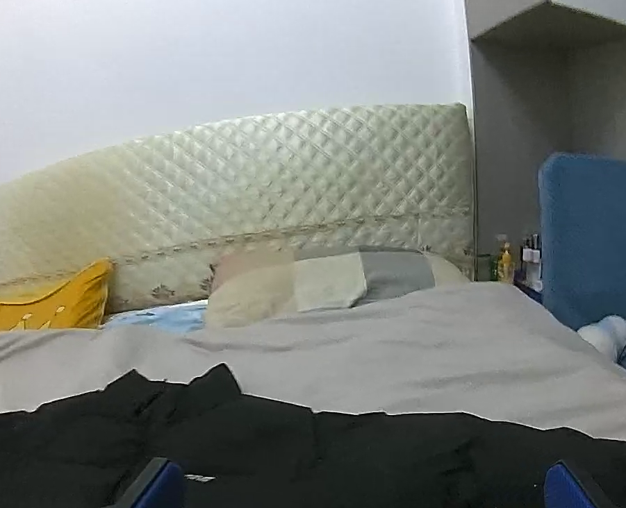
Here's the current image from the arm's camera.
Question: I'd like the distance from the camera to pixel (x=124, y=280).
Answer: Approx. 1.284 m.

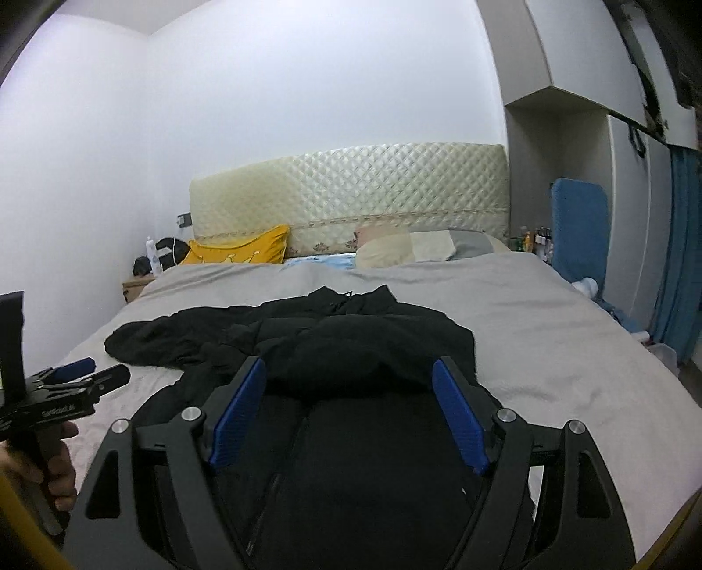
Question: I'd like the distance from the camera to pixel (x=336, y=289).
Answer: Approx. 0.832 m.

